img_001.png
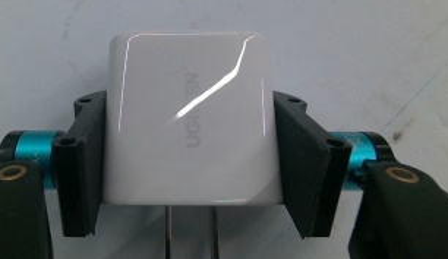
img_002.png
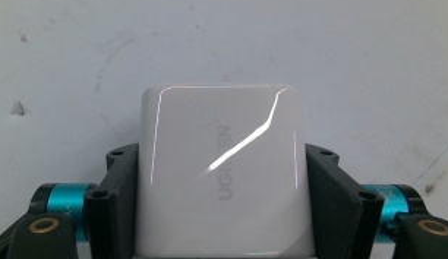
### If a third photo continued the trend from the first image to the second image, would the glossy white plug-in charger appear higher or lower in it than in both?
Lower

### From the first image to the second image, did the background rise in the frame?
No

